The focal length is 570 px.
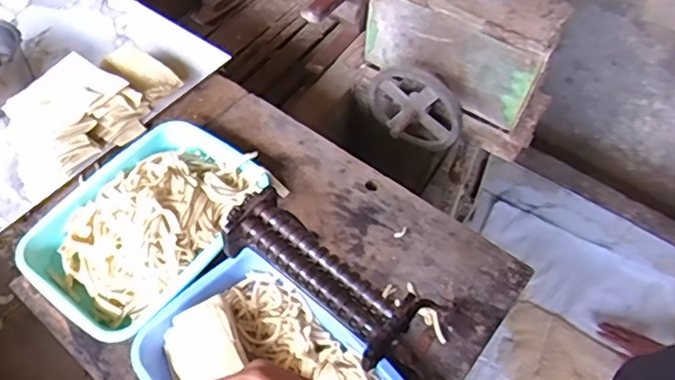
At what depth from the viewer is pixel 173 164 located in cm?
81.1

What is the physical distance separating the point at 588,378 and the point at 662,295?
352 mm

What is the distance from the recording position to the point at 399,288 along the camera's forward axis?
0.776m

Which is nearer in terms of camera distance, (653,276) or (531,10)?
(531,10)

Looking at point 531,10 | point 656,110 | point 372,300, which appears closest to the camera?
point 372,300

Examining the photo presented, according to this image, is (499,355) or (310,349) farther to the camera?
(499,355)

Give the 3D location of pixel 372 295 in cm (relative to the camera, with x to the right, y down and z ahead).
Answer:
(2.9, 9.0, 50.9)

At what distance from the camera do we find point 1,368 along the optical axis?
1506 mm

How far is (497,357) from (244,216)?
119.7 cm

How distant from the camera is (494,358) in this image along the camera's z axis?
5.075ft

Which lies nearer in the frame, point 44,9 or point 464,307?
point 464,307

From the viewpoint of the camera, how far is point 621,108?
1.827m

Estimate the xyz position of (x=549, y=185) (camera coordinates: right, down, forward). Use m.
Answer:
(0.597, -0.019, 1.671)

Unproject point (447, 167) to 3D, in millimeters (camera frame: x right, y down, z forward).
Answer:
(237, -53, 1270)

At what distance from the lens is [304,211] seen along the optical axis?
83.7 cm

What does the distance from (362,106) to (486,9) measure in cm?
38.8

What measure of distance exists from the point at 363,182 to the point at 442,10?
391mm

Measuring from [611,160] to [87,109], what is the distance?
5.614ft

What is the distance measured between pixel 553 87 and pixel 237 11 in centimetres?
104.1

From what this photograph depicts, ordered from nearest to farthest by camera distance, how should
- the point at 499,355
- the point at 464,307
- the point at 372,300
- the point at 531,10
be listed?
the point at 372,300
the point at 464,307
the point at 531,10
the point at 499,355

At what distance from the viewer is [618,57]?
5.531 ft

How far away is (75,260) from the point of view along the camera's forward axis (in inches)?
29.75

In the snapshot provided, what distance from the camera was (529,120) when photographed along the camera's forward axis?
117.2 centimetres
